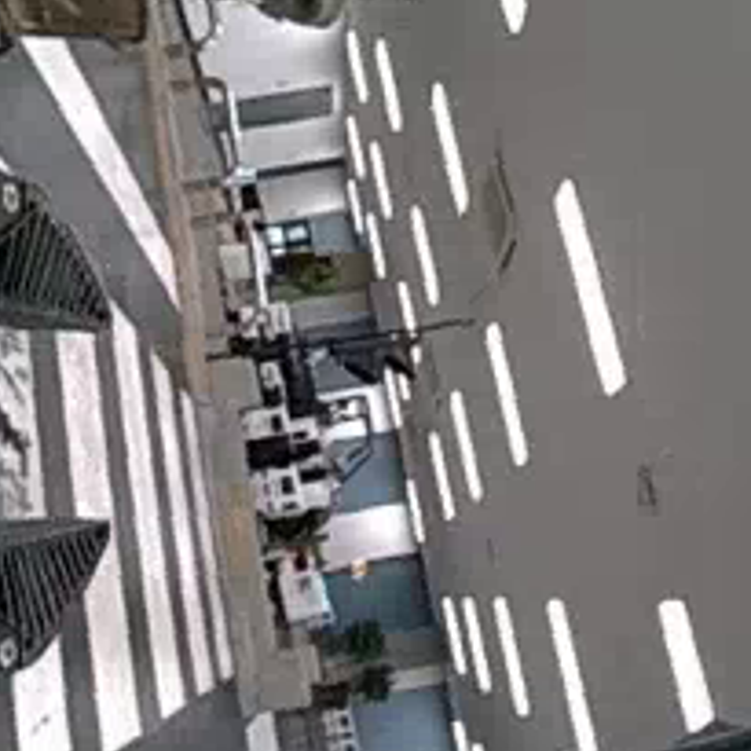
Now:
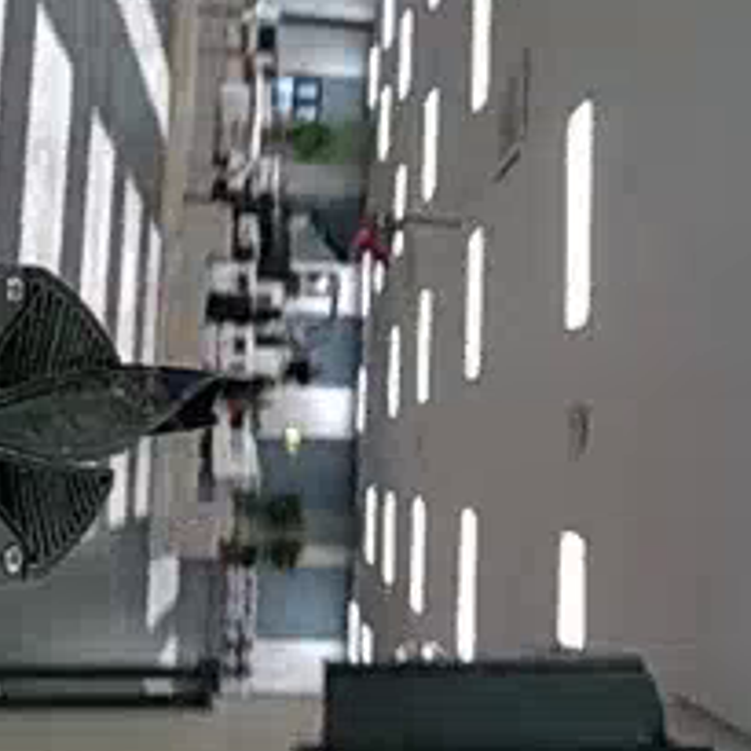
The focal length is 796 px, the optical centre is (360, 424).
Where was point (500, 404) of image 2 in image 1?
[558, 483]
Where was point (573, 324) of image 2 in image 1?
[611, 388]
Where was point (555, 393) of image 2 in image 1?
[612, 462]
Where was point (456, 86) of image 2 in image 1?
[436, 196]
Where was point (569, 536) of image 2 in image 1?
[669, 605]
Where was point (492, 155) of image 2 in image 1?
[488, 251]
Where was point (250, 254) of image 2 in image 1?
[279, 397]
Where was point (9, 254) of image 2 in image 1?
[59, 451]
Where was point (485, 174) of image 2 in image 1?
[486, 270]
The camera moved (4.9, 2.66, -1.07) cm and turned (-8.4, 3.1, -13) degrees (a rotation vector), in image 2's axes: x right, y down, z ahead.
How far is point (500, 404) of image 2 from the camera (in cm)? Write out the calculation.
Same point in image 1: (558, 483)
Lens distortion: small
With the camera's turn undone = (558, 483) rotated by (8.4, -3.1, 13) degrees = (508, 405)
Shift in x = 508 - 500 = 8 px, too small to triangulate
Depth by eye ≈ 569.4 cm
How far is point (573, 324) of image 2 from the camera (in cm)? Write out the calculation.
Same point in image 1: (611, 388)
Lens distortion: small
With the camera's turn undone = (611, 388) rotated by (8.4, -3.1, 13) degrees = (582, 325)
Shift in x = 582 - 573 = 9 px, too small to triangulate
Depth by eye ≈ 432.3 cm
